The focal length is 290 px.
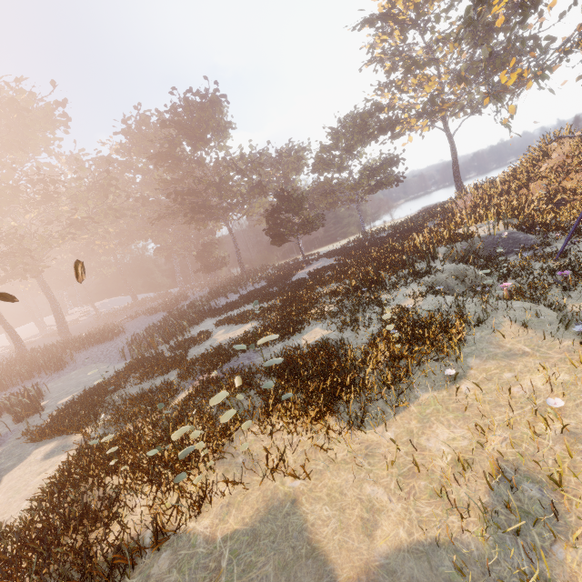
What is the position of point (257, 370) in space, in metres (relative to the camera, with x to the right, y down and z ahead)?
(-1.19, 2.85, 10.41)

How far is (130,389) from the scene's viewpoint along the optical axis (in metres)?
13.5

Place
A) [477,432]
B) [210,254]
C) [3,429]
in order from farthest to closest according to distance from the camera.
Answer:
[210,254]
[3,429]
[477,432]

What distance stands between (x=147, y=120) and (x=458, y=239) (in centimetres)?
5928

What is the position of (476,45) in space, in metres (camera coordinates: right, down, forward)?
(21.81, -28.74, 34.12)

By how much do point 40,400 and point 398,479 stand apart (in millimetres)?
19551

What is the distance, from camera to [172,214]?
42.7 m

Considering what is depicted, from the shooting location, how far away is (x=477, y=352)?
22.7ft

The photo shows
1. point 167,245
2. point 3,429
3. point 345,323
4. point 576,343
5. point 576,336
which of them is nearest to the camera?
point 576,343

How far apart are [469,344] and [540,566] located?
4.69 meters

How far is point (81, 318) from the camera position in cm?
6912

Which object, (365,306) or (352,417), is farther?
(365,306)

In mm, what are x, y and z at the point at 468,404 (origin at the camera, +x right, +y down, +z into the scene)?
(3417, 2176, 5594)

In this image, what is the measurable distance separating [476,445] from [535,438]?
83 centimetres

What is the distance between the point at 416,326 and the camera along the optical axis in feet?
29.5

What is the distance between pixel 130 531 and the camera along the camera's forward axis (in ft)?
17.3

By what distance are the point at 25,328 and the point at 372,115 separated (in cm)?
9557

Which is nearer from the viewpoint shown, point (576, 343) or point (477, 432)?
point (477, 432)

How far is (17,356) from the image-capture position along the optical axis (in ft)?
107

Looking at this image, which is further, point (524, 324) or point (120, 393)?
point (120, 393)

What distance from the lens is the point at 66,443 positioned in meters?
10.3

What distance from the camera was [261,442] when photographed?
21.6 feet

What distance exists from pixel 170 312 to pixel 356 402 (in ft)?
96.2
